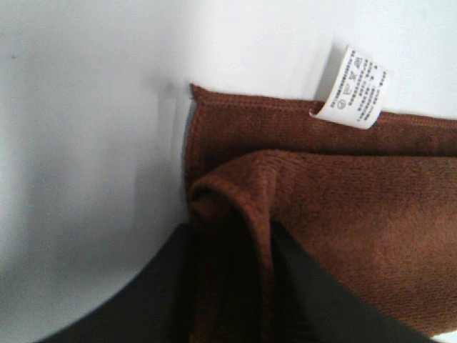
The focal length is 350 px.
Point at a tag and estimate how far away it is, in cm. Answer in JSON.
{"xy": [355, 86], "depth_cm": 14.1}
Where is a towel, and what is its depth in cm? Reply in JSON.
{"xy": [342, 193], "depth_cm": 13.4}
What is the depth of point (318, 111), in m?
0.14
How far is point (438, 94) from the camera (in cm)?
18.3
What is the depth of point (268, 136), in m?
0.13
